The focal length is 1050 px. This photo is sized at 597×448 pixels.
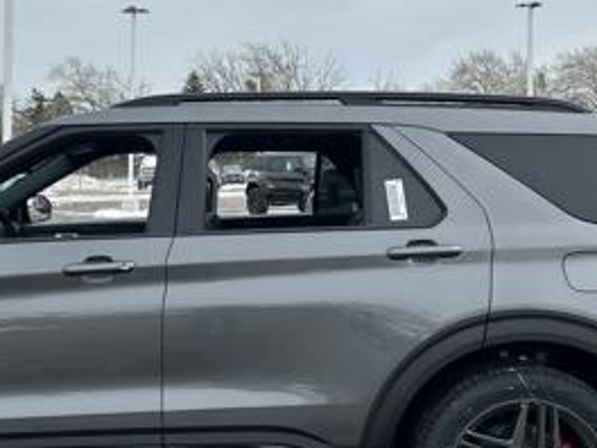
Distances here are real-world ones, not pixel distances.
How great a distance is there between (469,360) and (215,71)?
52349 millimetres

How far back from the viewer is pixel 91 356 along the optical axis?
373 centimetres

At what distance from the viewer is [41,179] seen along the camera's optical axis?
446 centimetres

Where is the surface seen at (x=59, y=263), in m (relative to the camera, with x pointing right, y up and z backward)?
(-0.87, -0.15, -3.76)

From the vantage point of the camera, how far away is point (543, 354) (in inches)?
160

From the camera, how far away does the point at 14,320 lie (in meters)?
3.71

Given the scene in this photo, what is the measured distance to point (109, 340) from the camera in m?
3.74

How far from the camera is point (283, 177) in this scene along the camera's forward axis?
4999 mm

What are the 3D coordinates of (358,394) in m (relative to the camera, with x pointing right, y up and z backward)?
(0.21, -0.61, -3.84)

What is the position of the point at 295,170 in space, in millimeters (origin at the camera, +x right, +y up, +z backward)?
(-20, 245, -4832)

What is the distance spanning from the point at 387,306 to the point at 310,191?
1082 mm

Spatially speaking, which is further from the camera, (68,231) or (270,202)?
(270,202)

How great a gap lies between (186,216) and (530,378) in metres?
1.38

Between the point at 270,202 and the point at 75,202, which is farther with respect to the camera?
the point at 75,202

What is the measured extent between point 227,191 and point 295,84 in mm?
45659

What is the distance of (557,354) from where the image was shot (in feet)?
13.3

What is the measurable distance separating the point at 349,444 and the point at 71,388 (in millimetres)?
1019

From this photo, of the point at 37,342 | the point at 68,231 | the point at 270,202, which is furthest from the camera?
the point at 270,202

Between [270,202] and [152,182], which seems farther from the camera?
[270,202]

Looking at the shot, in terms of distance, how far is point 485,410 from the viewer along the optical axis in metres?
3.93

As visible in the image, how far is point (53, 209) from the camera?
17.1ft

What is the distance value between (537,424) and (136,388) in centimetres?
146

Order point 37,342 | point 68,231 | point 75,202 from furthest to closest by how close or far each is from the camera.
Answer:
point 75,202 → point 68,231 → point 37,342
